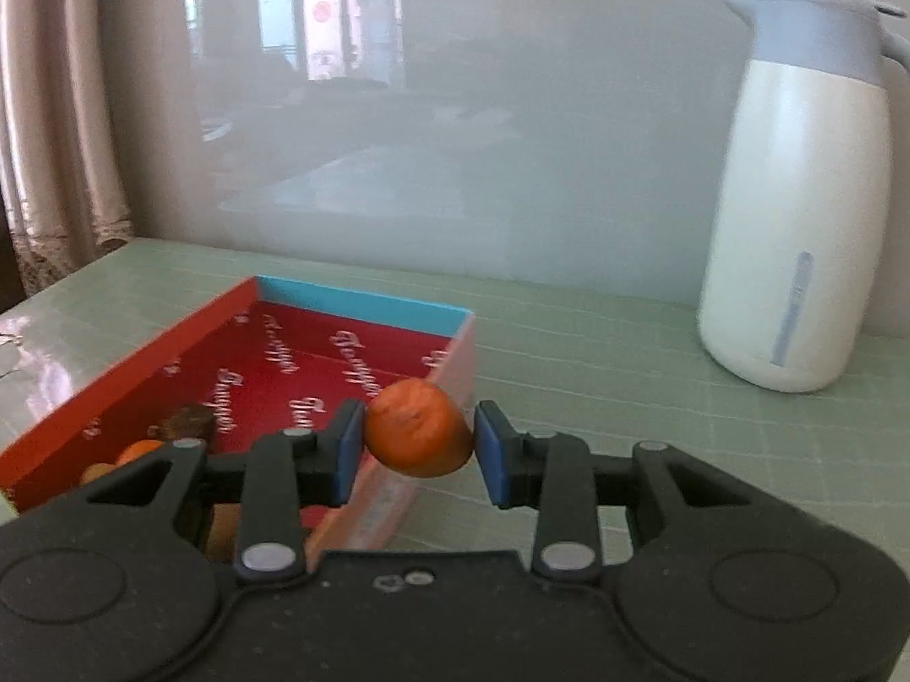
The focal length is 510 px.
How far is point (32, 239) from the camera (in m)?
0.58
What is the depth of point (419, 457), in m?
0.11
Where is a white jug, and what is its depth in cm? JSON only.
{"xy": [804, 197], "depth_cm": 23.0}
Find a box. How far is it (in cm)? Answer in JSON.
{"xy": [274, 353], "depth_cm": 36.1}
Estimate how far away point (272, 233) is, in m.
0.58
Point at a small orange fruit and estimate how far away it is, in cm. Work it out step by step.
Pixel: (418, 433)
Edge pixels: (384, 465), (450, 399)
Apparent span = √((450 − 384)² + (465 − 399)²) = 93 px
Real span ≈ 2.2 cm
Distance = focal length × real span ÷ apparent span = 510 × 2.2 ÷ 93 = 12.1 cm
